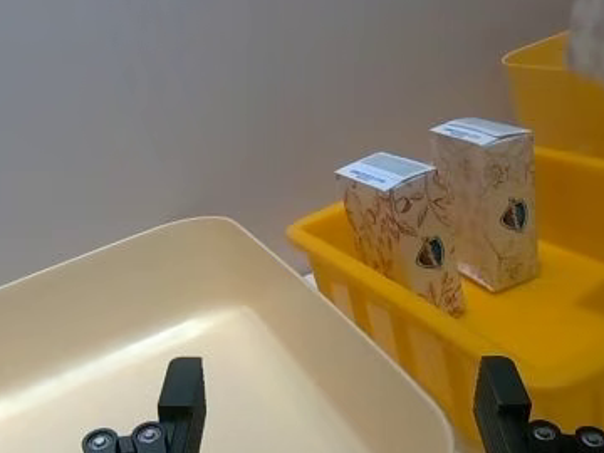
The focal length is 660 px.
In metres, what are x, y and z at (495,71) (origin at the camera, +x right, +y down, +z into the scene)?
(0.161, -0.128, 0.548)

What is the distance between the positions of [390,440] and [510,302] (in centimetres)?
16.2

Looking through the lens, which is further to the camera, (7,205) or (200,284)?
(200,284)

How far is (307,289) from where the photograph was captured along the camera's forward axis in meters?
0.328

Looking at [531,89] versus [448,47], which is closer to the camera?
[531,89]

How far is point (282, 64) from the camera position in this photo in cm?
48.0

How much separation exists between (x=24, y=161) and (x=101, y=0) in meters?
0.115

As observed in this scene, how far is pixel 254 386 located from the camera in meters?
0.395

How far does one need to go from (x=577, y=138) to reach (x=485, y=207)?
0.353ft

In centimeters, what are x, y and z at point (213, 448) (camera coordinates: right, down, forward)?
(-4.8, 12.1, 35.5)

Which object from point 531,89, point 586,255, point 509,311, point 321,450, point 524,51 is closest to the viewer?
point 321,450

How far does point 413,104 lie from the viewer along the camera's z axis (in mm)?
527

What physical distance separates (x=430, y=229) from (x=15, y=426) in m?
0.293

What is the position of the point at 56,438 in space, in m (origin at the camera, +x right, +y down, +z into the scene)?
(-0.151, 0.131, 0.403)

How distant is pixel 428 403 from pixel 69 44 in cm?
32.9

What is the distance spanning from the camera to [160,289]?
0.474 meters

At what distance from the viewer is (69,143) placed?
442 mm

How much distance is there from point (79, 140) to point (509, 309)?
298 mm

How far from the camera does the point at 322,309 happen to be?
31.2 centimetres

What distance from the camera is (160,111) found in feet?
1.501

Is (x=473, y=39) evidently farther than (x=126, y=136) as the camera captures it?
Yes

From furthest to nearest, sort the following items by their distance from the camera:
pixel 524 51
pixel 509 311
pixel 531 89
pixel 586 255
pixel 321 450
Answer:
pixel 524 51
pixel 531 89
pixel 586 255
pixel 509 311
pixel 321 450

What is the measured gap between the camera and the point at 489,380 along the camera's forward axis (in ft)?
0.551
